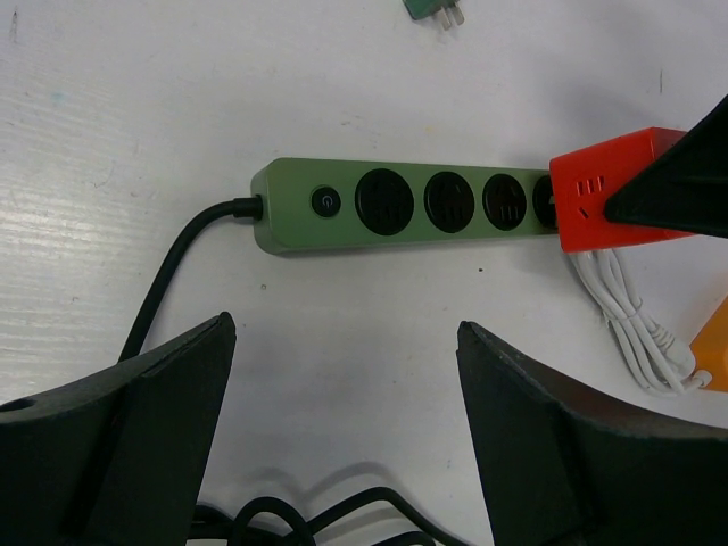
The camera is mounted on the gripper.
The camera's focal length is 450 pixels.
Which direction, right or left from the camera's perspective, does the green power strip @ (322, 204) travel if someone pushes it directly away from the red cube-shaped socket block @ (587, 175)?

left

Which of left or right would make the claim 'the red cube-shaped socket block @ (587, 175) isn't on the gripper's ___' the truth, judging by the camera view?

left

